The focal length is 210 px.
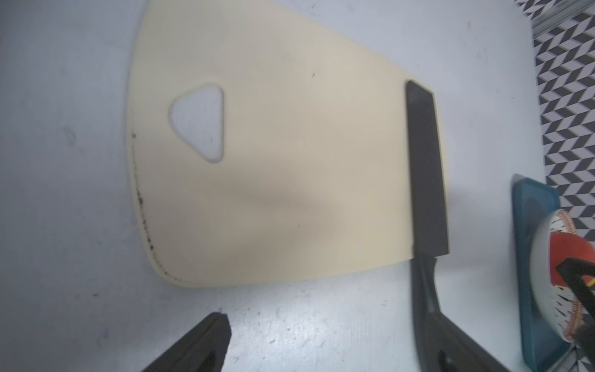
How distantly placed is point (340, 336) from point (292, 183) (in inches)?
4.93

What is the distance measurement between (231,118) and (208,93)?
0.069 ft

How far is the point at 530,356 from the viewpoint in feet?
1.06

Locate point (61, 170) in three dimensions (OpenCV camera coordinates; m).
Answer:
(-0.121, -0.009, 0.104)

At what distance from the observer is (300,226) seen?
0.16m

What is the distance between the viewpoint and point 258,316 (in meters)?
0.14

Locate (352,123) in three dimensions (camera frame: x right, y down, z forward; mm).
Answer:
(49, -60, 204)

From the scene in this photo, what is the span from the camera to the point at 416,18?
0.29 metres

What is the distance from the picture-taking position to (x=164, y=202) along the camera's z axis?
12.3 centimetres

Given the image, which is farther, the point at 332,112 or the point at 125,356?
the point at 332,112

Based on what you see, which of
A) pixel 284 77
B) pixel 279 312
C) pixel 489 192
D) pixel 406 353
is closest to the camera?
pixel 279 312

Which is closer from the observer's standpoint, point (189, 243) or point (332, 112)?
point (189, 243)

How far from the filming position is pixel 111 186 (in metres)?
0.11

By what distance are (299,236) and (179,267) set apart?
82 mm

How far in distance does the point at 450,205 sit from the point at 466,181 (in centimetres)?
6.1

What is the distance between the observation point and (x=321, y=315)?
16.6 centimetres

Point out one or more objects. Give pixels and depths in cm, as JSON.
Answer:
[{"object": "table", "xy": [487, 155], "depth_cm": 34.4}]

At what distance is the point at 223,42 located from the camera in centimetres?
15.2
